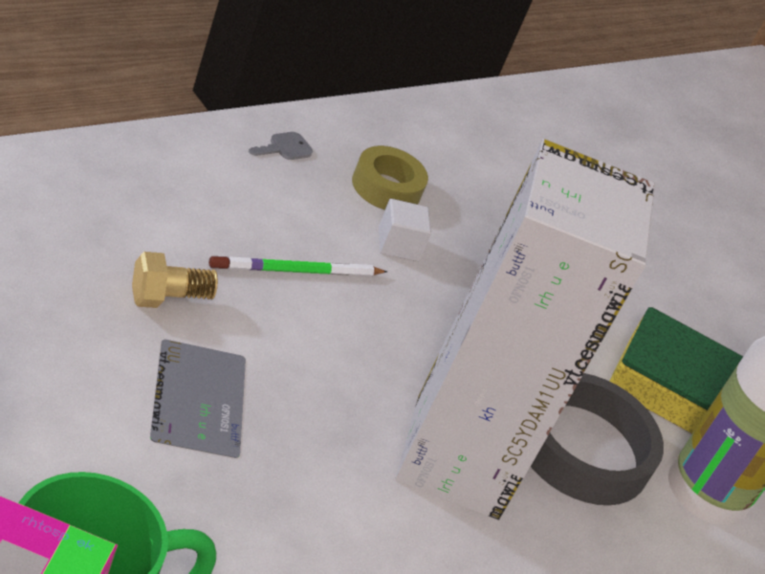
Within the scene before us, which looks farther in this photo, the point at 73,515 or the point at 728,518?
the point at 728,518

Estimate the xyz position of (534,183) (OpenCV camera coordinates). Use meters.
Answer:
(0.081, -0.056, 0.829)

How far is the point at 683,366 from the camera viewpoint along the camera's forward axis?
1.060m

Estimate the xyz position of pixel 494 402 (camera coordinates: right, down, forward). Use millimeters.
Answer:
(64, 66, 885)

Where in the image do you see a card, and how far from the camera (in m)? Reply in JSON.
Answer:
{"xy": [199, 399], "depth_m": 0.935}

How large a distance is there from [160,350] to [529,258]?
10.23 inches

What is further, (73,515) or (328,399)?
(328,399)

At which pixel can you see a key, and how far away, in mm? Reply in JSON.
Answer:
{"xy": [285, 146], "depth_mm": 1147}

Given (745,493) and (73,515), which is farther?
(745,493)

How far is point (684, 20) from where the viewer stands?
3.661 m

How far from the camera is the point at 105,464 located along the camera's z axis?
0.876 m

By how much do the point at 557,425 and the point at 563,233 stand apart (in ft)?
0.813

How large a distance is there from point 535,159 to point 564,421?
0.235m

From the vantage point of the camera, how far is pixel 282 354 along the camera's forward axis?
3.242 feet

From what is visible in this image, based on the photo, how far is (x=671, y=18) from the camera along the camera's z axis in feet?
11.967

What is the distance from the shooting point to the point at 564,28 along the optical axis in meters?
3.446

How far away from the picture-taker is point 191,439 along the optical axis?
0.909 meters

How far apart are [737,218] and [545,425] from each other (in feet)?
1.513

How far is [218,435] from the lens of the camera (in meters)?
0.918
